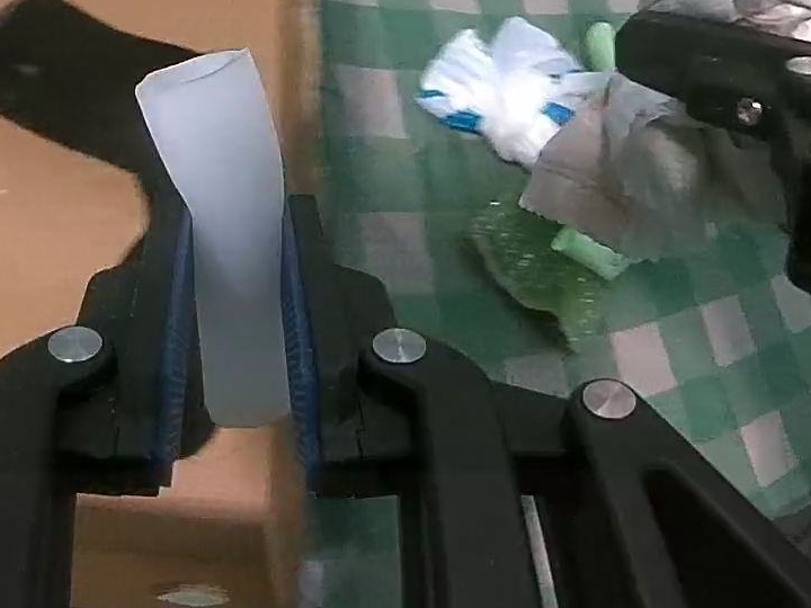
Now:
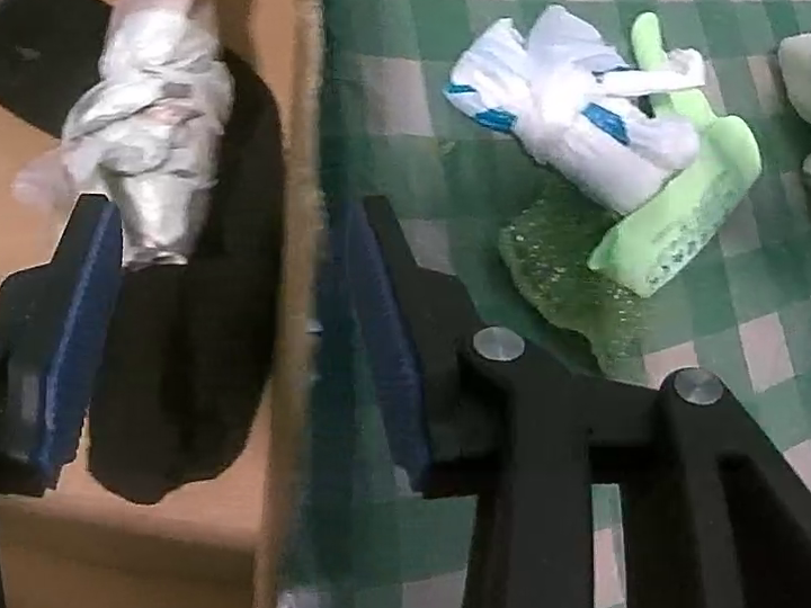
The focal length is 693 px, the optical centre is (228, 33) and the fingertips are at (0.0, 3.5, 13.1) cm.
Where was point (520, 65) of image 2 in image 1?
[485, 71]
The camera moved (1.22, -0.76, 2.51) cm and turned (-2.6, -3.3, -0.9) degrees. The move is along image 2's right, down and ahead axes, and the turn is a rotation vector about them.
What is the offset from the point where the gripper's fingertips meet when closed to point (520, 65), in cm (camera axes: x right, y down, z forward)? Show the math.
Same point in image 1: (485, 71)
Lens distortion: significant, but it mostly cancels in the depth
Without the rotation = (485, 71) rotated by (2.6, 3.3, 0.9) degrees = (531, 44)
Parallax in y = 44 - 65 = -21 px
Pixels from centre = 44 - 33 = 11 px
Depth = (focal length · move down - pixels from centre · move ahead) / parallax = (693 · (-0.76) - 11 · 2.51) / (-21) = (-526.68 - 27.61) / (-21) = -554.29 / (-21) = 26.4 cm
Right of the camera ≈ 11.9 cm
Down from the camera ≈ 1.3 cm
Offset = (right, down, depth) - fingertips = (11.9, 1.3, 26.4) - (0.0, 3.5, 13.1) = (11.9, -2.2, 13.3) cm
If I closed now, would that point be between the fingertips? no
